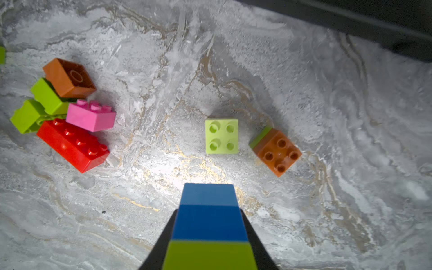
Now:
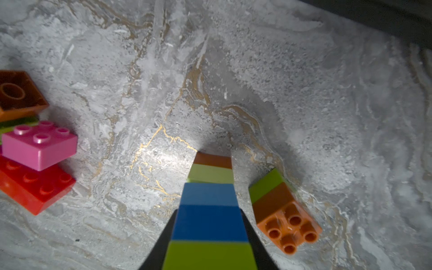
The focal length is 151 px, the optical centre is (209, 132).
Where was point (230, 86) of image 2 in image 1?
[230, 67]
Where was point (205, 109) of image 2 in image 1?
[213, 84]
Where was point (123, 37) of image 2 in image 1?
[157, 38]
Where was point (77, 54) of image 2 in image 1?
[122, 51]
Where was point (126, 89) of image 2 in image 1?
[156, 73]
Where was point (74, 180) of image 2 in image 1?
[108, 151]
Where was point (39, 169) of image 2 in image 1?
[93, 130]
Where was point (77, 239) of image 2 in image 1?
[103, 211]
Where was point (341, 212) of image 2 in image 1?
[320, 159]
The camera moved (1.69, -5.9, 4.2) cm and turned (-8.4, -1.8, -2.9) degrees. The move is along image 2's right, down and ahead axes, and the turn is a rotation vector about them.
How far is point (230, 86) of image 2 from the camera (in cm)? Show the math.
In image 1: (230, 67)
Lens distortion: small, but non-square pixels can throw off triangulation
Depth ≈ 11.8 cm
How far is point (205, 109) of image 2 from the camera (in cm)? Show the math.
In image 1: (213, 84)
Lens distortion: small
With the camera's turn undone = (213, 84) rotated by (8.4, 1.8, 2.9) degrees = (221, 59)
Parallax in y = 59 − 109 = -50 px
Pixels from centre = 59 − 132 = -73 px
Depth = (focal length × move down − pixels from centre × move ahead) / parallax = (151 × (-5.9) − (-73) × 4.2) / (-50) = (-890.9 − (-306.6)) / (-50) = -584.3 / (-50) = 11.7 cm
